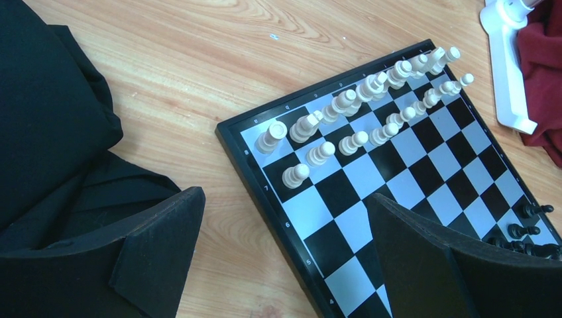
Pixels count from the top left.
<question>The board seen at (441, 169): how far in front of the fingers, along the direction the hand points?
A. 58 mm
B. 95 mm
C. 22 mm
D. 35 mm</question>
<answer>B</answer>
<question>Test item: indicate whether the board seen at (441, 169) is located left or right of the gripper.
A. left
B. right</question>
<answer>B</answer>
